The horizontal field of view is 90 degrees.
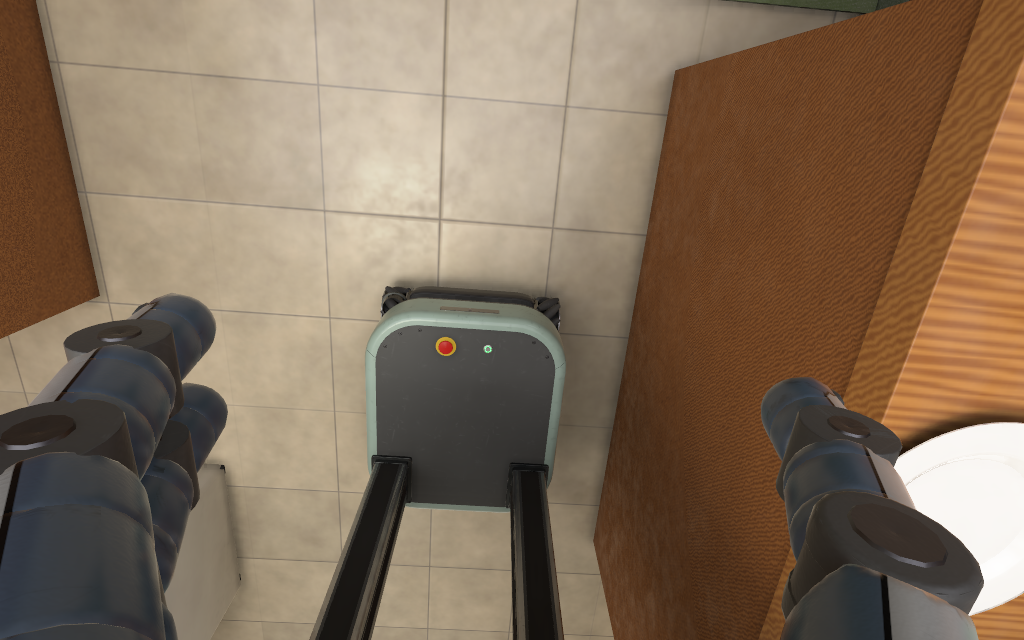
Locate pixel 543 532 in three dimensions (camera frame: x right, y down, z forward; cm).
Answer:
(6.8, 46.0, 111.7)

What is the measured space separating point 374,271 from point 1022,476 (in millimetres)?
1285

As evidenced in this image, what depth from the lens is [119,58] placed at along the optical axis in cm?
120.8

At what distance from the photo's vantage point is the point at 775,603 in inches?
26.12

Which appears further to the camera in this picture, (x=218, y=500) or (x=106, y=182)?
(x=218, y=500)

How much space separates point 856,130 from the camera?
1.926 ft

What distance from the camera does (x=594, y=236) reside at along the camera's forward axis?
137.7 cm

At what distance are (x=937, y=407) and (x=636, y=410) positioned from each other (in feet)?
2.86

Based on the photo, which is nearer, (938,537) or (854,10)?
(938,537)

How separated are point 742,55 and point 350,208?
948mm

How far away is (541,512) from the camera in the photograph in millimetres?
1174

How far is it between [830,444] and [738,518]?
31.54 inches

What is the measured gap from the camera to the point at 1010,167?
42.1cm

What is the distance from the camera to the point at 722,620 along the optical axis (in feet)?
2.69

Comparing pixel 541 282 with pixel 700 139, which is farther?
pixel 541 282

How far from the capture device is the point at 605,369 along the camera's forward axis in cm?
152.0

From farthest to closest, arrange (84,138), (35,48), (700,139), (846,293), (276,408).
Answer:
(276,408) → (84,138) → (35,48) → (700,139) → (846,293)

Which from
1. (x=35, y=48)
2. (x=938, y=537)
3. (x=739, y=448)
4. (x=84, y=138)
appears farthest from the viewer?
(x=84, y=138)

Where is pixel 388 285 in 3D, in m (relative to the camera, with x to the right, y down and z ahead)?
(-0.339, -0.095, 1.417)

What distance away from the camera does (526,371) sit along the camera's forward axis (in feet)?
4.03

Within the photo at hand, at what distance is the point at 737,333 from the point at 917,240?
0.37m

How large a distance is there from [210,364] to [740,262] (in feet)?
4.67

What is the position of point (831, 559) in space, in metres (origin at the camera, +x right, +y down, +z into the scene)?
(0.045, 0.034, 0.073)
